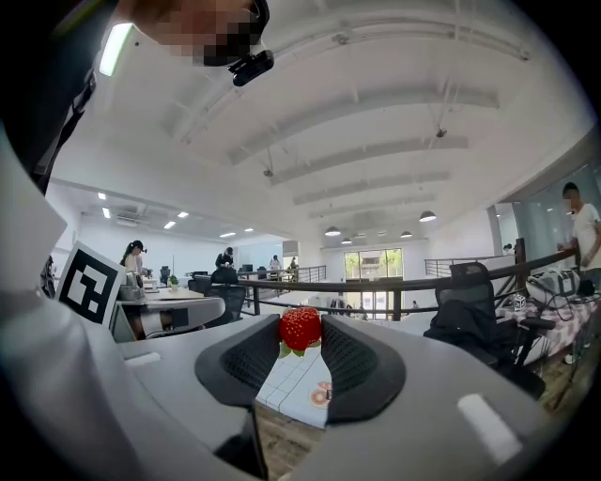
viewer distance to the strawberry at [300, 327]: 0.10 metres
pixel [246, 169] depth value: 3.19 metres
pixel [387, 240] camera depth: 5.94 metres
greater camera distance (pixel [178, 275], pixel [193, 278]): pixel [178, 275]
distance from camera to pixel [384, 148]: 2.74 metres
range to pixel [384, 275]: 6.00 metres
camera range to pixel [283, 221]: 4.93 metres
